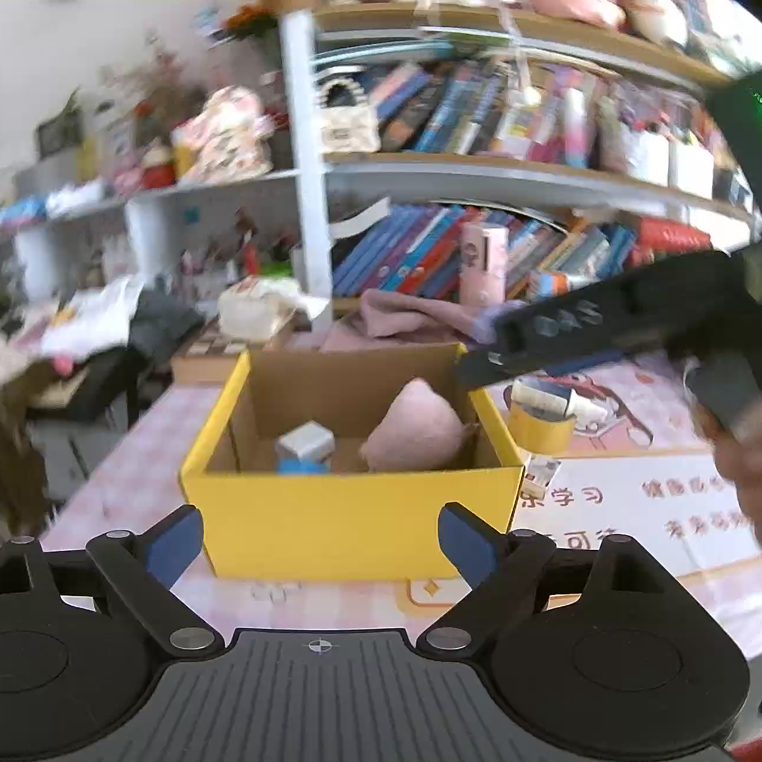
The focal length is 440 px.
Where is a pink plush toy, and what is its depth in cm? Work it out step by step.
Pixel: (419, 435)
Edges: (386, 415), (447, 463)
Size in pixels = √((447 - 386)² + (463 - 415)²) = 78 px
True size ≈ 7.1 cm
Distance from the camera = focal length × true size / size in pixels = 440 × 7.1 / 78 = 40.1 cm
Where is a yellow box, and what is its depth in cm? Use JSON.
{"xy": [351, 522], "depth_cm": 29.8}
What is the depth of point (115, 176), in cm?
79.4
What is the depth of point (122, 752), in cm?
3.5
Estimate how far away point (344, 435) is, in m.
0.512
